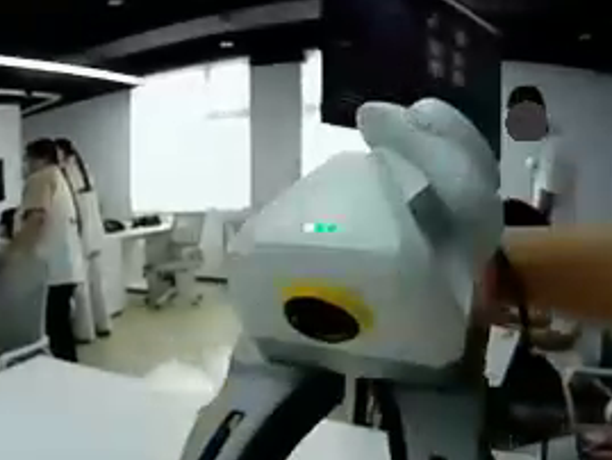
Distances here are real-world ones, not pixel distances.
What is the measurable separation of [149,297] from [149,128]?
2283 mm

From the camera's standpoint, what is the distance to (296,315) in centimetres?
13.6

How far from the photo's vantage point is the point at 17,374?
38.46 inches

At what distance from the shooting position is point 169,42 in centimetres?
458.5

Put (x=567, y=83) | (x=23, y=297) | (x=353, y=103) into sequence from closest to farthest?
(x=353, y=103)
(x=23, y=297)
(x=567, y=83)

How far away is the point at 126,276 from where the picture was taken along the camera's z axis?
482.0 centimetres

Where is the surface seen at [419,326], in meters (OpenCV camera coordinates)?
(0.032, 0.026, 0.130)

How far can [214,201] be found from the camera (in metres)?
5.557

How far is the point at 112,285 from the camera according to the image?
13.983 feet

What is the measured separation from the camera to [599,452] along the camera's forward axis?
0.892 metres

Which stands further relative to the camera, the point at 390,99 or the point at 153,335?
the point at 153,335

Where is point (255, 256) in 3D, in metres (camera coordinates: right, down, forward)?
(-0.014, 0.007, 0.131)

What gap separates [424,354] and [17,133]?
7.360m

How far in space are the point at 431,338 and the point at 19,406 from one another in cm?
97.5

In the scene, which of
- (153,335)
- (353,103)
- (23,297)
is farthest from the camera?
(153,335)

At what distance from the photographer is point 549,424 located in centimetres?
150.3

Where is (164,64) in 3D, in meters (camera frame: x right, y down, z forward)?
(-1.670, -2.119, 5.595)

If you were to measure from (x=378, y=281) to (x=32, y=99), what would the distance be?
7.319m

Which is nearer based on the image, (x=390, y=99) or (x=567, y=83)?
(x=390, y=99)

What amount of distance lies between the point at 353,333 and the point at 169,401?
85.8 cm

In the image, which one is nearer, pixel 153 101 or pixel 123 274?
pixel 123 274

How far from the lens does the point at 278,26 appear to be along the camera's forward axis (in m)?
4.265

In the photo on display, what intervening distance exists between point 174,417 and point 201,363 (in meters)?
2.498
